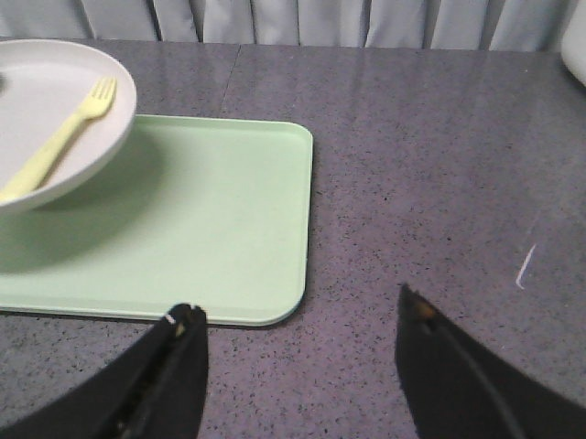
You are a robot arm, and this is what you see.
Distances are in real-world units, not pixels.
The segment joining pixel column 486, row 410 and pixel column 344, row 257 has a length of 12 inches.
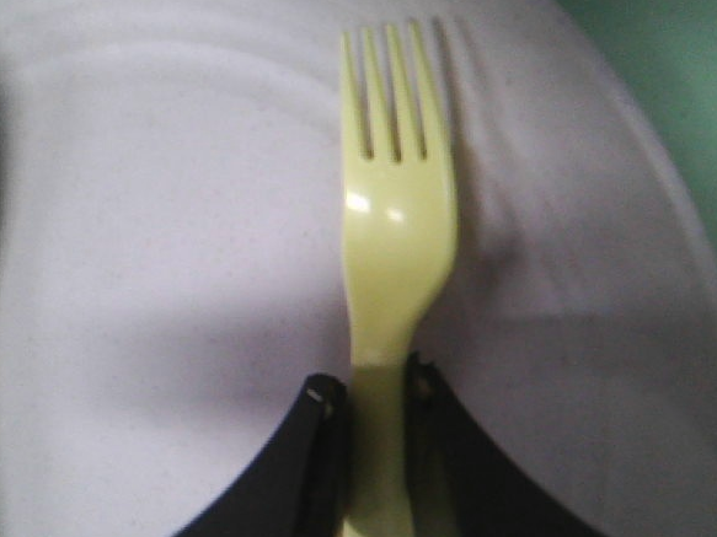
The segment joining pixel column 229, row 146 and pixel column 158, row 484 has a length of 3 inches.
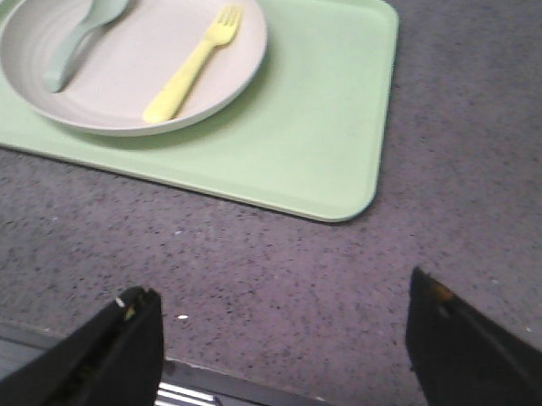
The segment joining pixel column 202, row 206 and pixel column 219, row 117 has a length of 3 inches.
